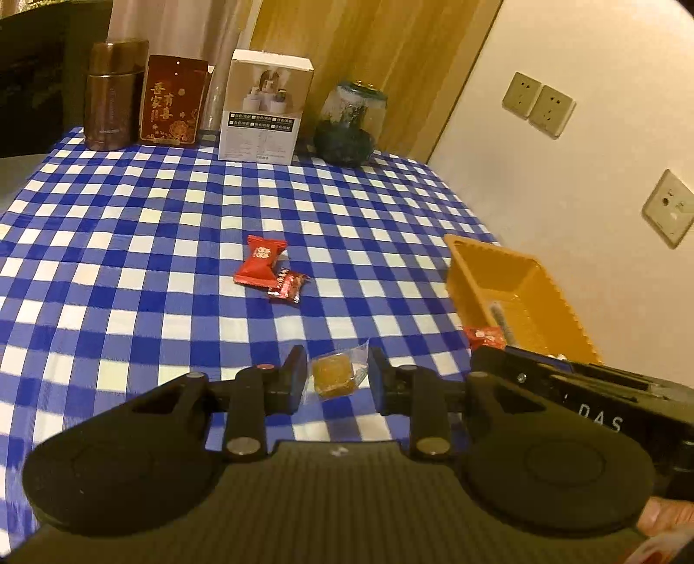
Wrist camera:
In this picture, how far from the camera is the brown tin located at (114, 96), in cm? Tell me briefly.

About 37.2 centimeters from the camera.

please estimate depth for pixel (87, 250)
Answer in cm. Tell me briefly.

It's roughly 28.2 centimeters from the lens.

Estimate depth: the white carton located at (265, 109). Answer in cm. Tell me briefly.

Around 46.7 centimeters.

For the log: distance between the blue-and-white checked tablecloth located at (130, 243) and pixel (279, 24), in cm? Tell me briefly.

Somewhere around 47.5 centimeters.

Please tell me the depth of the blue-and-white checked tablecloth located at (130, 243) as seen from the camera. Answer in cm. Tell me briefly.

Around 31.4 centimeters.

